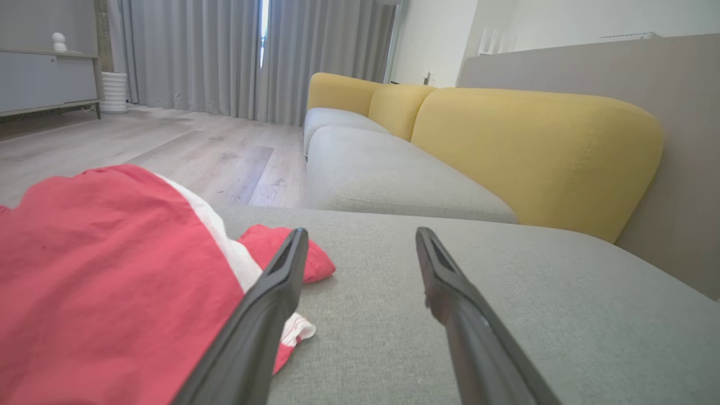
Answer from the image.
**Question:** If you measured straight from the point at (193,28) to the point at (568,62) with a ruler, what would you get? In cm, please. Format: JSON
**Answer:** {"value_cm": 345}

**Question:** From where this photo was taken, how far away is the point at (287,63)? In cm, please. Format: JSON
**Answer:** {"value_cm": 314}

**Question:** Please determine how far apart the point at (287,63) and the point at (85,41) are. In cm, please. Format: JSON
**Answer:** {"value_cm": 182}

**Question:** Which is farther out, the point at (193,28) or the point at (230,193)? Format: JSON
**Answer:** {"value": "point at (193,28)"}

**Question:** How far back from the lens is the point at (85,41)? In cm, please. Format: JSON
**Answer:** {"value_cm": 223}

**Question:** Along the viewing direction, how far away is the point at (458,149)? In cm, please. Format: JSON
**Answer:** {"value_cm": 116}

**Question:** Is the camera closer to the point at (568,62) than to the point at (552,104)? Format: JSON
**Answer:** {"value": false}

